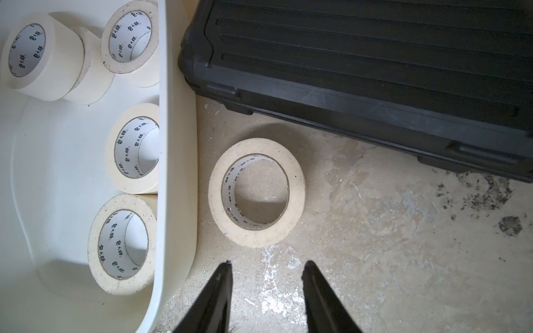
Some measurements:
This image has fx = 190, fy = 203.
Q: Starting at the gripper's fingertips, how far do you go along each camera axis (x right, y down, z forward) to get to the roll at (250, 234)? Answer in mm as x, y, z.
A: (-16, 19, 110)
